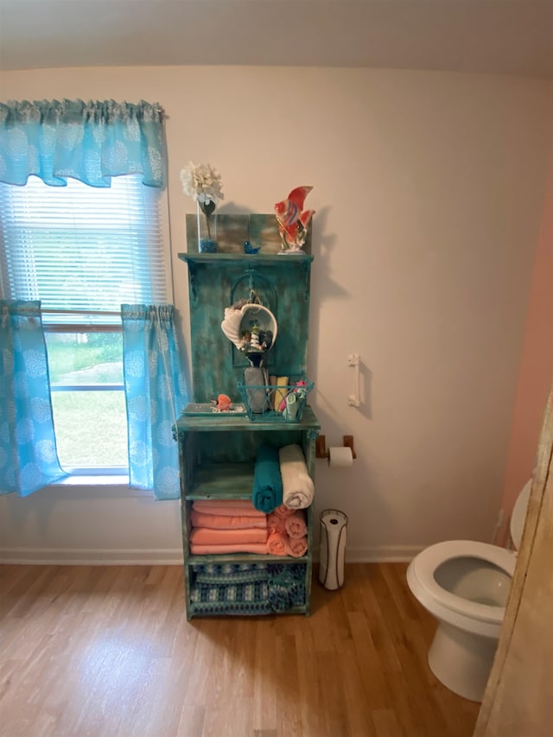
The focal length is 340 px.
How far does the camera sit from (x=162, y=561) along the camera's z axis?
189 centimetres

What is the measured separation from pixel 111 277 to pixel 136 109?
730mm

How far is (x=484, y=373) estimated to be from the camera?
68.2 inches

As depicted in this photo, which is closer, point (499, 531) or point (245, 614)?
point (245, 614)

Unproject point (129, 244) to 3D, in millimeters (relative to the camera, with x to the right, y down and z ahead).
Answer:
(-697, -589, 1617)

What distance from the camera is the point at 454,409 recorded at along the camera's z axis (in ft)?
5.78

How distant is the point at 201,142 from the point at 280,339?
0.94 m

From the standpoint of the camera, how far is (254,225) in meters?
1.55

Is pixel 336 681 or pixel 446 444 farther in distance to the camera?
pixel 446 444

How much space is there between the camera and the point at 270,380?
159cm

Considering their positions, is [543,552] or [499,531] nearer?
[543,552]

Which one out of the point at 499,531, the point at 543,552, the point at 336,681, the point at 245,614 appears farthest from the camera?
the point at 499,531

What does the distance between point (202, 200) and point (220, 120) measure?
1.41 feet

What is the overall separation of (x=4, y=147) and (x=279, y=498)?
6.33 ft

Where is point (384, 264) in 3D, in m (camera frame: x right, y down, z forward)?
(0.51, -0.49, 1.63)

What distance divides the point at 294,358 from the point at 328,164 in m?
0.89

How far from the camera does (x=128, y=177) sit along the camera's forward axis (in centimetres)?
156

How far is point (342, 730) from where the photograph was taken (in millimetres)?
1163

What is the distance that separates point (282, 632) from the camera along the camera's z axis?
1502 mm

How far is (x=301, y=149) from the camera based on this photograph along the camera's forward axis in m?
1.53

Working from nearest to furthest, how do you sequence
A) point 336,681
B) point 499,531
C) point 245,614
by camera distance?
point 336,681 → point 245,614 → point 499,531

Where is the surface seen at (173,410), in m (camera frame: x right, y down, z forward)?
(-0.50, 0.21, 1.66)

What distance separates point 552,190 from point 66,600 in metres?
2.98
